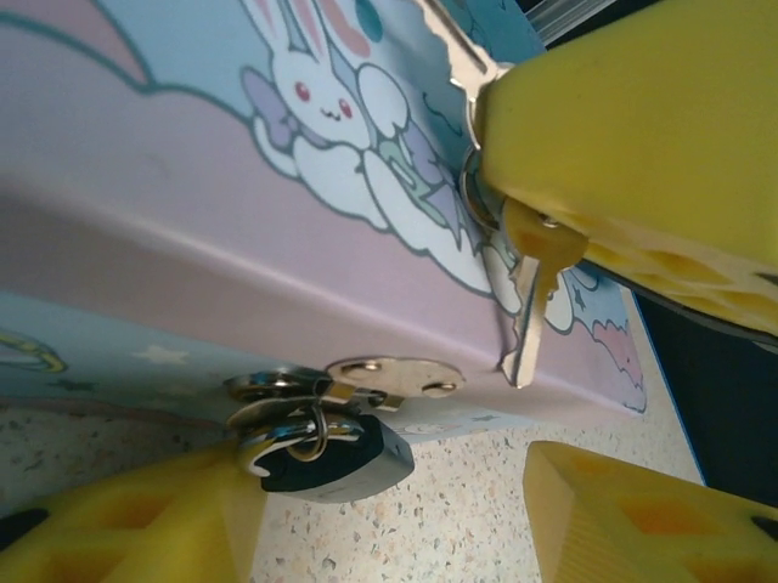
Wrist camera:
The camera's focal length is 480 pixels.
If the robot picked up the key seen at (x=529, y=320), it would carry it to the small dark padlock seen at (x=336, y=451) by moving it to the left in the frame.
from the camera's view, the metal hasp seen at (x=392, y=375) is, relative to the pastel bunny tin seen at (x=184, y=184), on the right.
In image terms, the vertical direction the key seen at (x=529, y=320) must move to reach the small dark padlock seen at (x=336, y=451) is down.
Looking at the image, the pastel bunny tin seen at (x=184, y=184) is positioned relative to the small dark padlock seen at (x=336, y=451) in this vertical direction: up.
